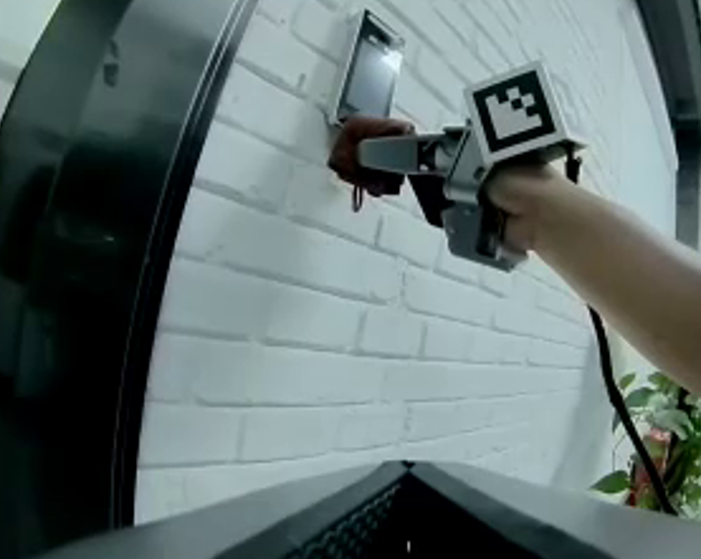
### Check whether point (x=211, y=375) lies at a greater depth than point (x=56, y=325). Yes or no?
Yes

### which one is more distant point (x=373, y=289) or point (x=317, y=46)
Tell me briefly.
Point (x=373, y=289) is the farther one.

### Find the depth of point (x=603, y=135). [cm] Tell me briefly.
Maybe 109.8 centimeters.

